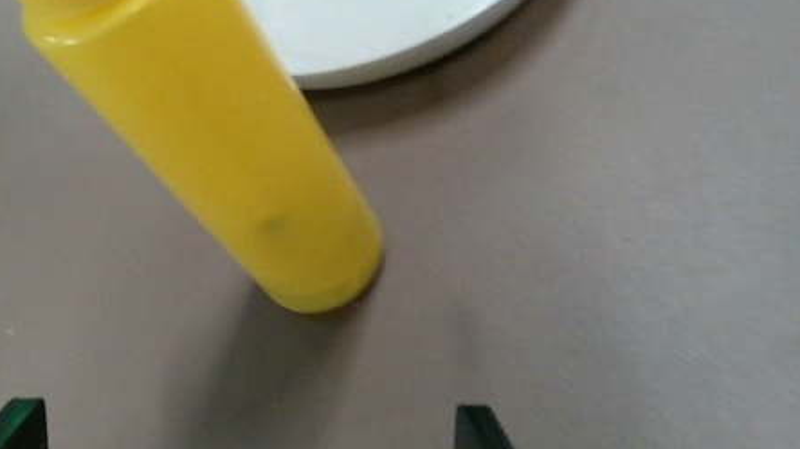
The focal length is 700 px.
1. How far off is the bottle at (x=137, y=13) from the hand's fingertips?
Around 3.8 in, I'd say.
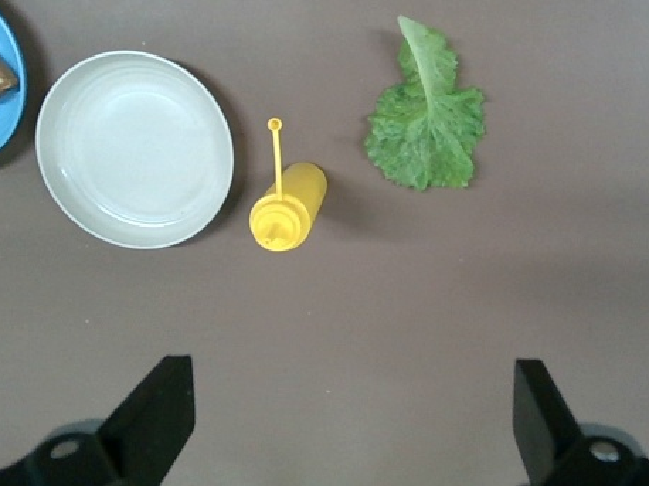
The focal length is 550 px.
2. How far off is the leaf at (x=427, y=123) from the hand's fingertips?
Around 15.1 in, I'd say.
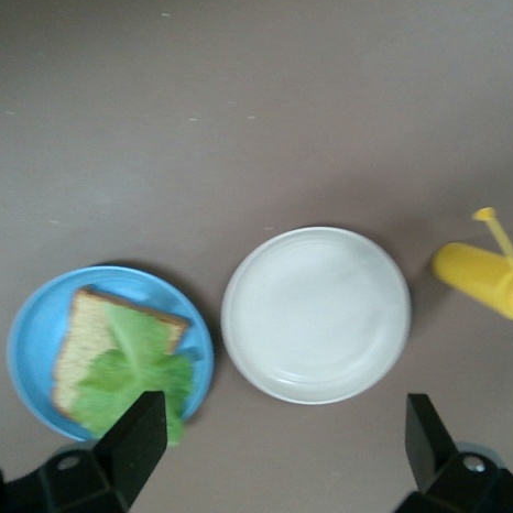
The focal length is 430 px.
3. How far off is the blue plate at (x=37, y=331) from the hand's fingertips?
Around 15.7 in, I'd say.
